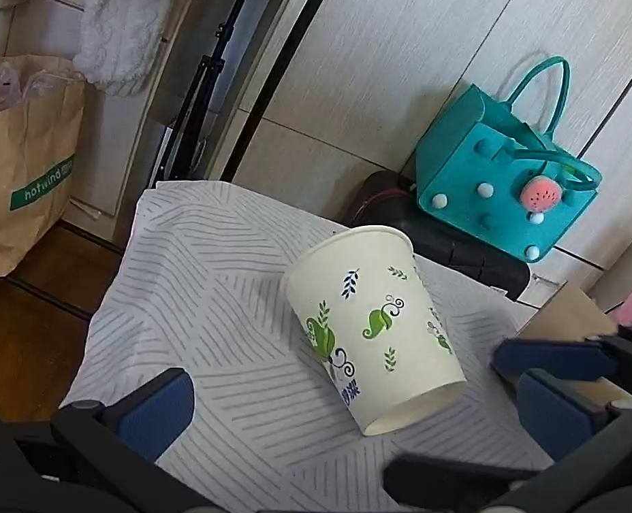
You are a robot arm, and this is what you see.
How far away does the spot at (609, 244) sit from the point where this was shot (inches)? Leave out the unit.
46.5
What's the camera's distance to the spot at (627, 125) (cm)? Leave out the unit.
95.9
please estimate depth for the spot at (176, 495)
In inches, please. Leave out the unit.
2.6
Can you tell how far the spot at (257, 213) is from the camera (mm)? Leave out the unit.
315
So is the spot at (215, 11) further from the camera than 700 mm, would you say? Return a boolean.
True
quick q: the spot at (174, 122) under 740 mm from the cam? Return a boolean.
False
